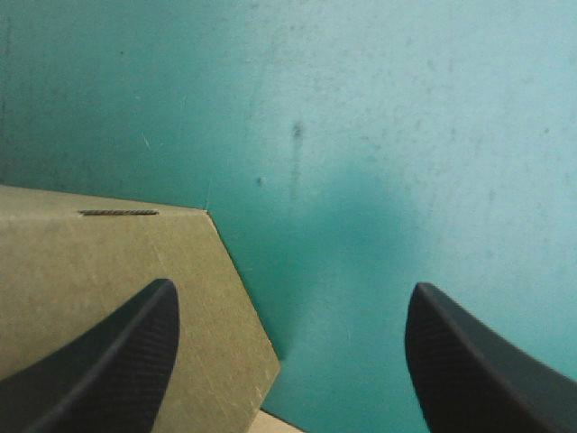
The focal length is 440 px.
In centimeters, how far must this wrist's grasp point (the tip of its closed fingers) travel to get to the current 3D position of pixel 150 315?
4.0

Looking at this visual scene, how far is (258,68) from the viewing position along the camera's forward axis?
0.863 ft

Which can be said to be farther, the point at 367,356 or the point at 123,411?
the point at 367,356

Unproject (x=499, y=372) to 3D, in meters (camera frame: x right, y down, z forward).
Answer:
(0.037, 0.031, 0.078)

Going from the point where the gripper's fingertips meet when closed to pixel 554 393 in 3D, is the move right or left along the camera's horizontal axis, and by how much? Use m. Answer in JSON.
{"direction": "right", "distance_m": 0.041}

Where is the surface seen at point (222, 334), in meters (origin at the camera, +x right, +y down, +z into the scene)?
(-0.031, 0.066, 0.212)

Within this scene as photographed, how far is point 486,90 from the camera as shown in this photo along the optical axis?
24.3 cm

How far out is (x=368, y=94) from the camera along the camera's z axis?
254 millimetres

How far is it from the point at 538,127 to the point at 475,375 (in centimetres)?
19.9

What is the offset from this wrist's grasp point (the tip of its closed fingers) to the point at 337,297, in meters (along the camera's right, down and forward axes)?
(0.028, 0.028, 0.140)

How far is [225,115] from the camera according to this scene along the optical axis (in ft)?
0.88

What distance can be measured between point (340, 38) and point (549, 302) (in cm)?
18.5

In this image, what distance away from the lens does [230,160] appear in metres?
0.27

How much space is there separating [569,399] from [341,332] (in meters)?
0.20

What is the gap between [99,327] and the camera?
92 mm

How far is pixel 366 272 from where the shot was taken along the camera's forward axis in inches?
10.19

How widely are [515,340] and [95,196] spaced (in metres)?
0.26

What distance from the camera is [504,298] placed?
0.812 ft

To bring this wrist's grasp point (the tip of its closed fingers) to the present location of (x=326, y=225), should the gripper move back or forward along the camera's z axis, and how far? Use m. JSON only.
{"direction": "forward", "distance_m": 0.139}

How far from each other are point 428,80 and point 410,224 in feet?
0.26

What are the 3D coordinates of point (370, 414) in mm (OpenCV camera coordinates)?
(48, 128, 262)

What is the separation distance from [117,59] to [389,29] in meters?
0.16

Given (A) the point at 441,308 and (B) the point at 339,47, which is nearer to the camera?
(A) the point at 441,308

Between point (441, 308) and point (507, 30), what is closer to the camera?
point (441, 308)

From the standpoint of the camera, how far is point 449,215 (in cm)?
25.0
